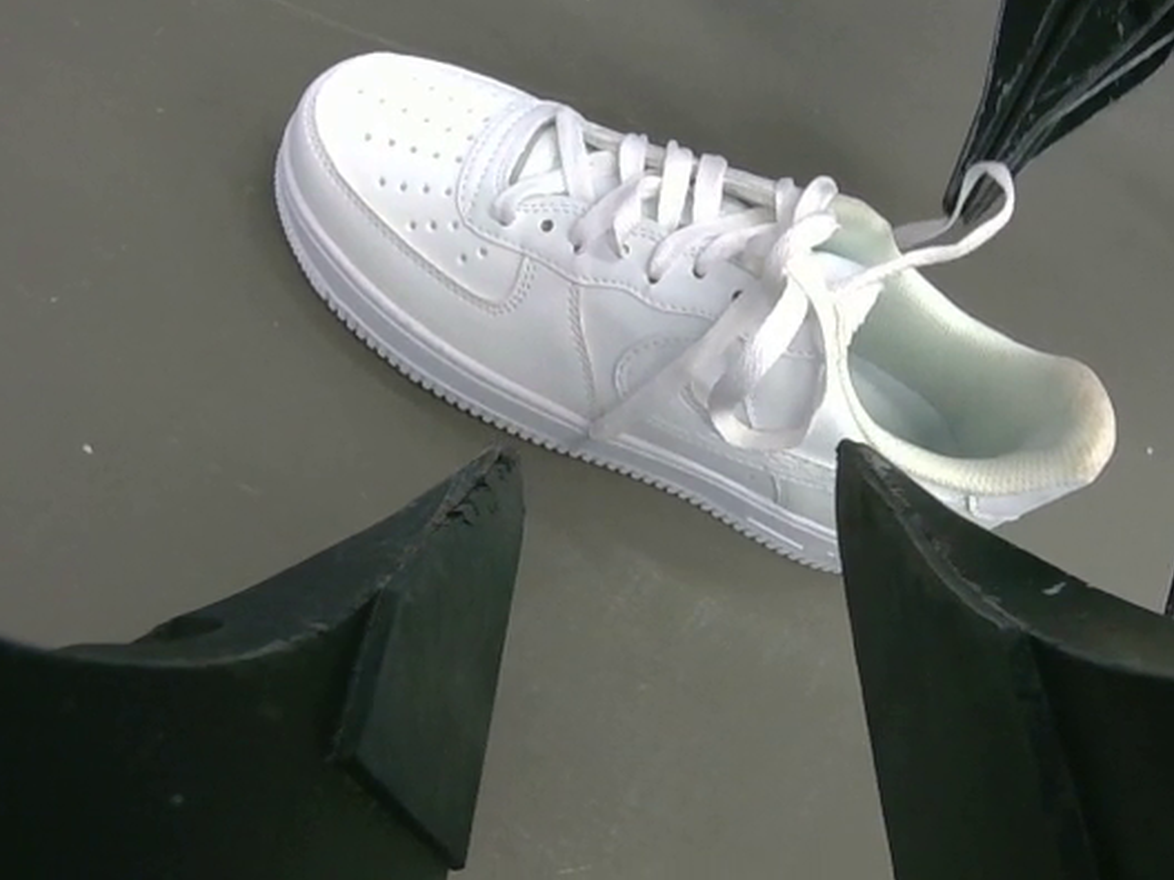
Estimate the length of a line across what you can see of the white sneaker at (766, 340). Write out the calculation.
Physical size ≈ 26.8 cm
Opposite edges: (297, 253), (1110, 404)
Size in the image = √((1110 − 297)² + (404 − 253)²) = 827 px
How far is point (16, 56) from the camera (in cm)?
30.4
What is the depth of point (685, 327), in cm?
25.5
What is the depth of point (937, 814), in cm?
8.9
